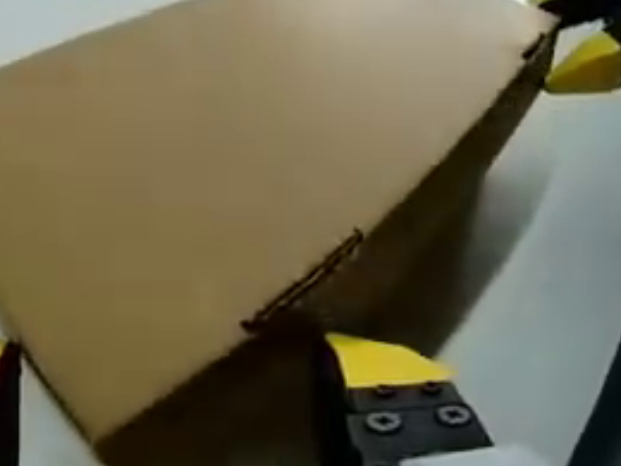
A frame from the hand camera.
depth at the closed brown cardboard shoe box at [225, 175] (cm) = 13
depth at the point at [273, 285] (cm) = 11
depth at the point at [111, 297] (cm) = 10
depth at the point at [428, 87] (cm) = 17
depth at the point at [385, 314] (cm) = 25
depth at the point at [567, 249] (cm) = 30
